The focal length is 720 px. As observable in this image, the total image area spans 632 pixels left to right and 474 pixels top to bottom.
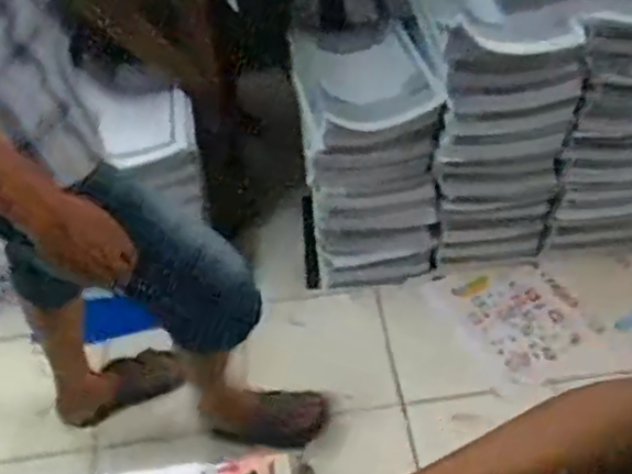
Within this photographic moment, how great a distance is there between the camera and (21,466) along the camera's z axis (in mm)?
1372

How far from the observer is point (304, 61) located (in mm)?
1327

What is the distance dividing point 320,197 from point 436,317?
1.256 feet

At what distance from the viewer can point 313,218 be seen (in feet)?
4.785

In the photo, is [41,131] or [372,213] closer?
[41,131]

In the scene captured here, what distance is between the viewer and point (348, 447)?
4.296 ft

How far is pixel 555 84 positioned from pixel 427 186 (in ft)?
1.001

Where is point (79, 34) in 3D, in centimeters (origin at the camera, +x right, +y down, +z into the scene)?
(-45.9, -39.4, 138.8)

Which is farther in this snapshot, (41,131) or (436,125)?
(436,125)

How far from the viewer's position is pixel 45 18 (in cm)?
80.8

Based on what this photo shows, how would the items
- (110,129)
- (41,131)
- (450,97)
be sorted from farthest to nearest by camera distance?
1. (110,129)
2. (450,97)
3. (41,131)

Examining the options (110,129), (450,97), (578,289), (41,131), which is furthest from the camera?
(578,289)

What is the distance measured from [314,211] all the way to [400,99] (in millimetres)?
299

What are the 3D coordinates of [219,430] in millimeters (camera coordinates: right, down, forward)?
(-175, 353, 1311)

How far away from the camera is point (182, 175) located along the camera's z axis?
1341 mm

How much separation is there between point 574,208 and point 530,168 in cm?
16.9

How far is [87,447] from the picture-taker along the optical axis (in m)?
1.406

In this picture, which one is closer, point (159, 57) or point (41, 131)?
point (41, 131)

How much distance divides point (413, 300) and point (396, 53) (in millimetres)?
549

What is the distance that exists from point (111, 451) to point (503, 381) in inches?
30.83

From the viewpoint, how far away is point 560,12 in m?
1.116

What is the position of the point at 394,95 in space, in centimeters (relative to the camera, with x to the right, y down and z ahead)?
(14.5, -26.1, 131.4)

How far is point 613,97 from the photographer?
4.142 feet
